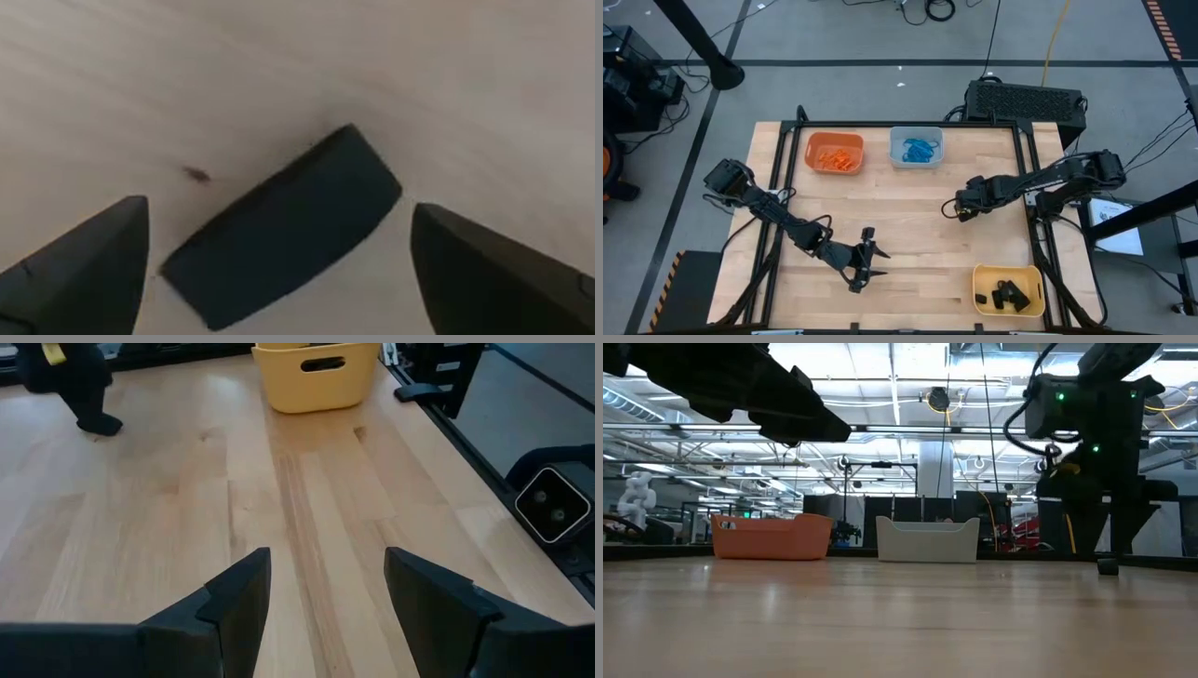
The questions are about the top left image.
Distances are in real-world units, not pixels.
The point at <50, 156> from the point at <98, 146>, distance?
1.2cm
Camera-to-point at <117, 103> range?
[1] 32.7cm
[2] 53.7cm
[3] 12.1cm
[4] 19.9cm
[3] 12.1cm
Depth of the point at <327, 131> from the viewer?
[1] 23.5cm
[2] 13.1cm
[2] 13.1cm
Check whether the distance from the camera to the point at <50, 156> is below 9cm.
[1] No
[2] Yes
[1] No
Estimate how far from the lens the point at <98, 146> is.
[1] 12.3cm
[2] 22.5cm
[1] 12.3cm
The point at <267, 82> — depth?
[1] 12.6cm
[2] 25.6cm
[1] 12.6cm
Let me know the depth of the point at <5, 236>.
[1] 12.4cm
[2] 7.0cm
[1] 12.4cm
